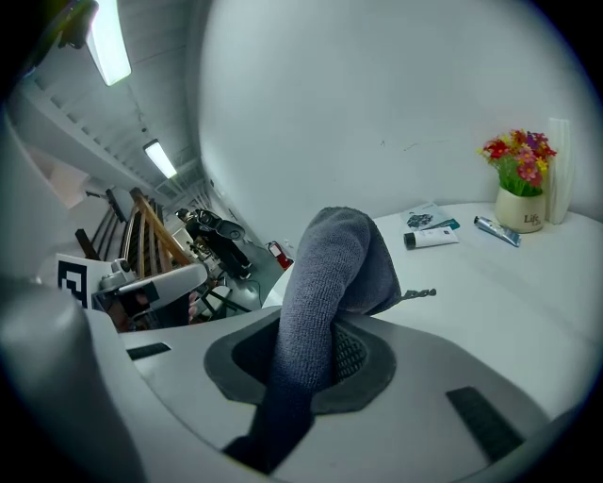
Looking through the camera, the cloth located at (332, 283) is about 3.2 in away.
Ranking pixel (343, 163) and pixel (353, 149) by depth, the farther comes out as pixel (343, 163).
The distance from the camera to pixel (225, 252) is 90.7 in.
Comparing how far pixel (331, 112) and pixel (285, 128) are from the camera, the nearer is pixel (331, 112).
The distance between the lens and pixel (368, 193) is 19.6 in.
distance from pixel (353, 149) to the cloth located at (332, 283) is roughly 19.7 in
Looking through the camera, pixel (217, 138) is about 44.1 in away.
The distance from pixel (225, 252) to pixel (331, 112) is 98.5 in.
